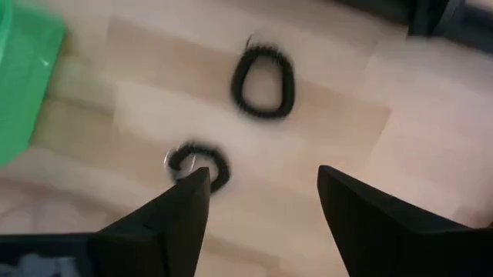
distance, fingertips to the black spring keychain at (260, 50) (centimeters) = 11.2
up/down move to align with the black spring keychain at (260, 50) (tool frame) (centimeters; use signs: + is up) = 5.2
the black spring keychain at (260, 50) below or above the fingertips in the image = above
